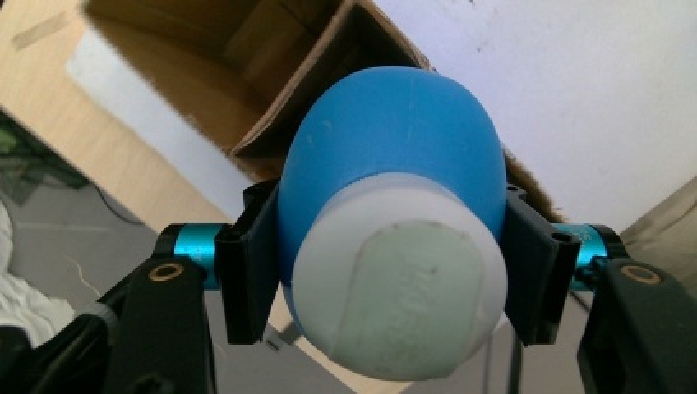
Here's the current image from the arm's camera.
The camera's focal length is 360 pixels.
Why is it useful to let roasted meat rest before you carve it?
Resting helps the meat keep more of its juices when it is cut.
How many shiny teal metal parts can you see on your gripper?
Two
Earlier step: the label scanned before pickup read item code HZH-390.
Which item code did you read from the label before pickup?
HZH-390
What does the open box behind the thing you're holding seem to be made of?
Cardboard
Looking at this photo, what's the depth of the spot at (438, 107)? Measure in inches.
approx. 3.4in
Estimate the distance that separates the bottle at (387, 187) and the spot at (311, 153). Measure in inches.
approx. 1.1in
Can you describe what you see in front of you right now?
My gripper is holding a rounded blue object with a white end that looks like a bottle. Behind it is an open brown box on a white surface, with pale wood and a grey floor also in view.
